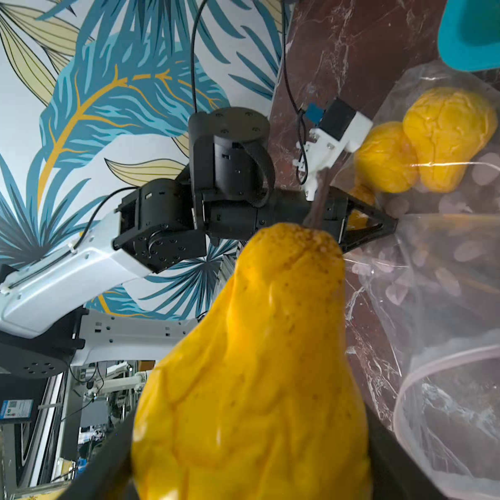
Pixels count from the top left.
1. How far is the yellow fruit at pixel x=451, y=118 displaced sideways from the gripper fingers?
17.4cm to the right.
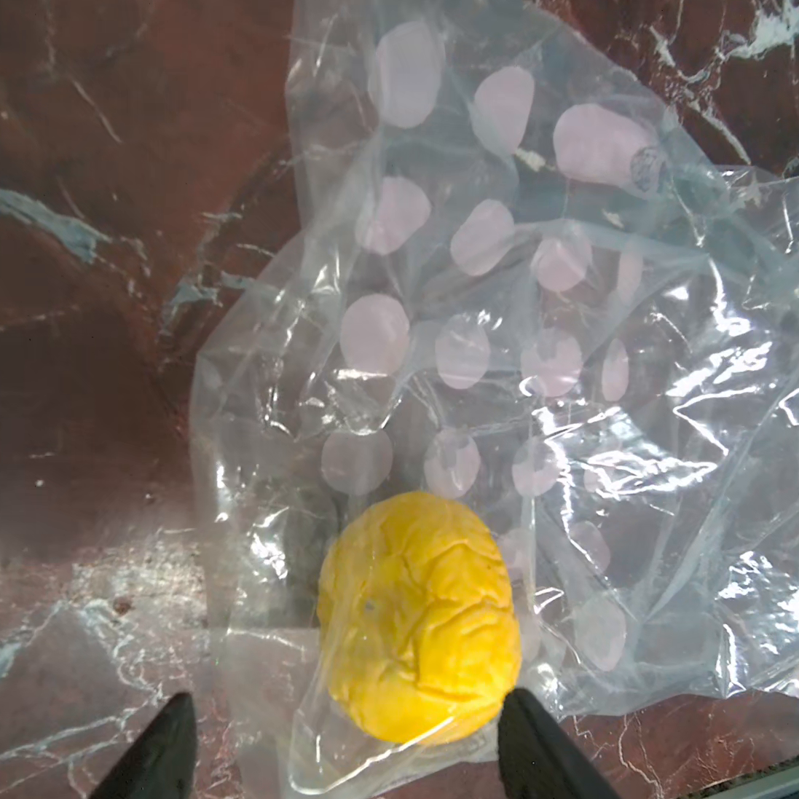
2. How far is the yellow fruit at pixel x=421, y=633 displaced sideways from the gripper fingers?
1.9cm to the right.
